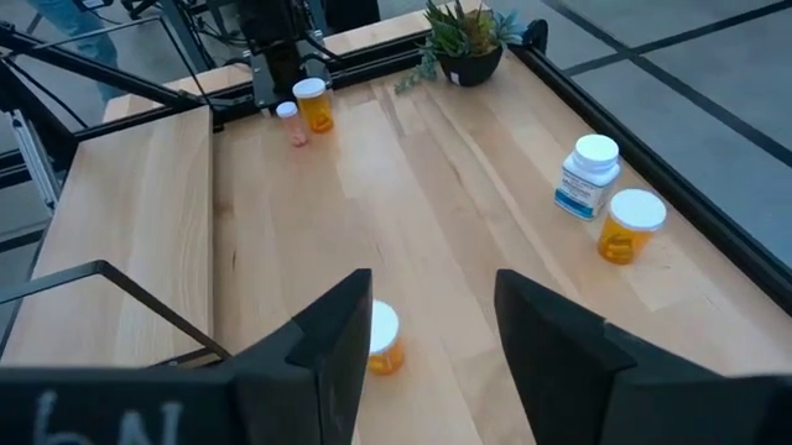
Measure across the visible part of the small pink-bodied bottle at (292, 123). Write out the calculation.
True size: about 6.6 cm
Edges: (283, 102), (303, 145)
Size in pixels = sqrt((303 - 283)^2 + (145 - 102)^2) = 47 px
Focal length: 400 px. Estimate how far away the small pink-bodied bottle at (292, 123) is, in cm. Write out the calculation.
Distance = focal length * true size / size in pixels = 400 * 6.6 / 47 = 56.2 cm
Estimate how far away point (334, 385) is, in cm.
6.9
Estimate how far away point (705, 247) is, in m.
0.399
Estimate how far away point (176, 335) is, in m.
0.366
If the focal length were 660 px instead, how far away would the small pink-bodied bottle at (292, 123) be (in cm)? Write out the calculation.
Distance = focal length * true size / size in pixels = 660 * 6.6 / 47 = 92.7 cm
